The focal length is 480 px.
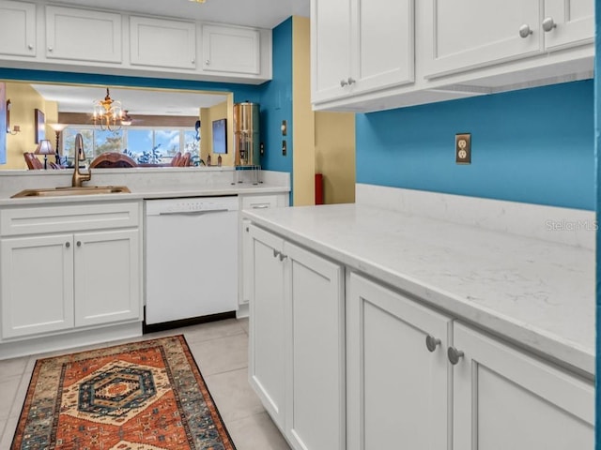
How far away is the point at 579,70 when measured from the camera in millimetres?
1207

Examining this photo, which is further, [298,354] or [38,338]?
[38,338]

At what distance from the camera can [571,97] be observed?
1367mm

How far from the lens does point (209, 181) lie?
4086 millimetres

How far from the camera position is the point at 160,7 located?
3.33 metres

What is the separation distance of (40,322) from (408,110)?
246 centimetres

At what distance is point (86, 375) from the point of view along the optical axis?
2.61 meters

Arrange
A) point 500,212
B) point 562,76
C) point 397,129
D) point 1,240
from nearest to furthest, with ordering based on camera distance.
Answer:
point 562,76
point 500,212
point 397,129
point 1,240

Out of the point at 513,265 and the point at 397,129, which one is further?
the point at 397,129

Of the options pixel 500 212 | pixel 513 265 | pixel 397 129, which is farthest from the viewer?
pixel 397 129

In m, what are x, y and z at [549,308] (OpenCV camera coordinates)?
(0.41, 0.14, 0.80)

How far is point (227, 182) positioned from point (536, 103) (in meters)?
2.97

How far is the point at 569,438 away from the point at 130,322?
2.96 metres

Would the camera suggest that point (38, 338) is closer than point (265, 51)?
Yes

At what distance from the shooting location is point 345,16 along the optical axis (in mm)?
1958

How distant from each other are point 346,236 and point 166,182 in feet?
8.95

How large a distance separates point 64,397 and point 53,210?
3.73ft

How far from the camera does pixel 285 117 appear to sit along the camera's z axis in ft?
12.4

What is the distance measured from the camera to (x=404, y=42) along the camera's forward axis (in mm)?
1617

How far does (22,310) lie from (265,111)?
7.77 ft

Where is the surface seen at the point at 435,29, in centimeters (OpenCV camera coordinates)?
(42, -61, 148)

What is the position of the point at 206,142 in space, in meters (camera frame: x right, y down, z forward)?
(-0.81, -0.71, 4.09)

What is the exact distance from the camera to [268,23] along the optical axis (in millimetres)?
3727
